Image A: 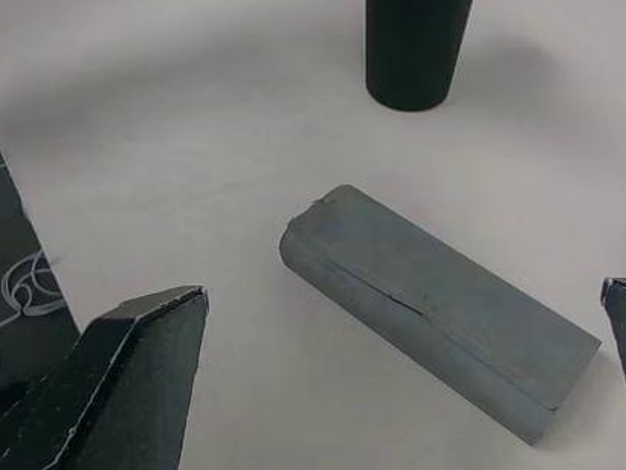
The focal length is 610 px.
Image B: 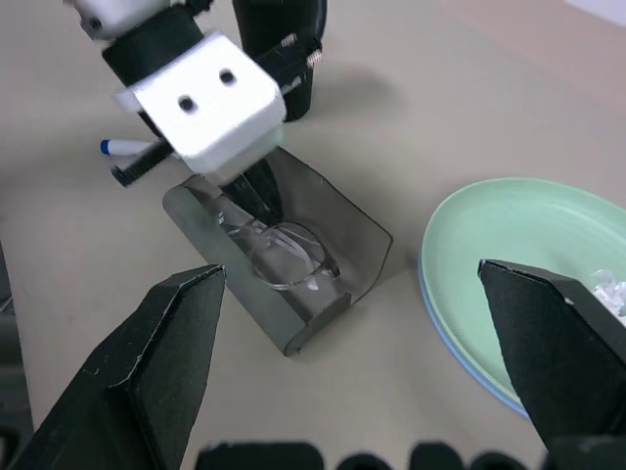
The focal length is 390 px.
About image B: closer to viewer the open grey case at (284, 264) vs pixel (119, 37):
pixel (119, 37)
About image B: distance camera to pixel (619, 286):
265 millimetres
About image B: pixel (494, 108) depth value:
395 millimetres
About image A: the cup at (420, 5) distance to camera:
334 millimetres
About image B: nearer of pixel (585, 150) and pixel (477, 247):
pixel (477, 247)
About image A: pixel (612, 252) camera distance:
300 millimetres
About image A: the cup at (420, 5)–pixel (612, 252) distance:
170 millimetres
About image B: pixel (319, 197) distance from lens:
272 millimetres
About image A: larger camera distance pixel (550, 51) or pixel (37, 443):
pixel (550, 51)
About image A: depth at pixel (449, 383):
249 millimetres
